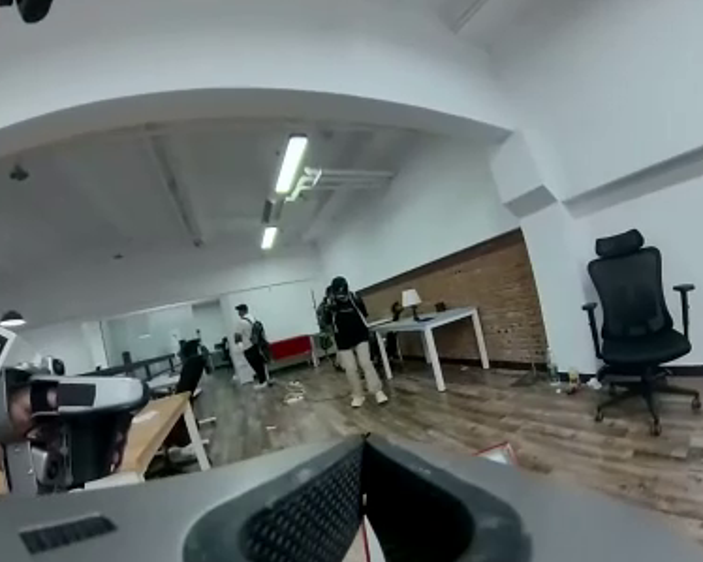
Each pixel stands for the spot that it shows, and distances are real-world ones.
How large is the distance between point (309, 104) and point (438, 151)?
2.127 meters

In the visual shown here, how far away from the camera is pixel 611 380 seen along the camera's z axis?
1.630m

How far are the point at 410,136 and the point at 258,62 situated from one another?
2.628 metres

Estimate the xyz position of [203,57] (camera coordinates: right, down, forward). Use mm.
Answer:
(-740, -1117, 1146)

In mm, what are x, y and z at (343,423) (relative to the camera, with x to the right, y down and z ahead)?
(-91, 1360, 2519)

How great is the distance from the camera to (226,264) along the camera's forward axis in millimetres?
5829

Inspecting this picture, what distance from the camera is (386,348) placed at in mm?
4175

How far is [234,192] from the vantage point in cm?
445.3

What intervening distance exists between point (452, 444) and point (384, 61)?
2.542 metres

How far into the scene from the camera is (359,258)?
5.306 meters

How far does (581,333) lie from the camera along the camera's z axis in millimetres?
1824

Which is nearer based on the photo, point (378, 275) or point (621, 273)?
point (621, 273)

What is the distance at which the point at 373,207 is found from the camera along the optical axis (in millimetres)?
4580

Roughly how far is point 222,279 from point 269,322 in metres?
1.358

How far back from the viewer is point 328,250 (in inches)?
264.75

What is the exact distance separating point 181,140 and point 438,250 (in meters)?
3.343

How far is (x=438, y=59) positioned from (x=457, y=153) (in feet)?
3.832

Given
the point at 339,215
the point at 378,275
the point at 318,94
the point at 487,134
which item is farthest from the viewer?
the point at 339,215

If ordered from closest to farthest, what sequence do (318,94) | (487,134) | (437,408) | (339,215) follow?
(318,94)
(487,134)
(437,408)
(339,215)

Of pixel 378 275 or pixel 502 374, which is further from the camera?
pixel 378 275

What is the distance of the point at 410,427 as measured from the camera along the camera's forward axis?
6.823 ft

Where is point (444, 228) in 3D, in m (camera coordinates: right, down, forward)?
(1.087, -0.627, 3.217)

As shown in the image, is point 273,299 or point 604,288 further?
point 273,299
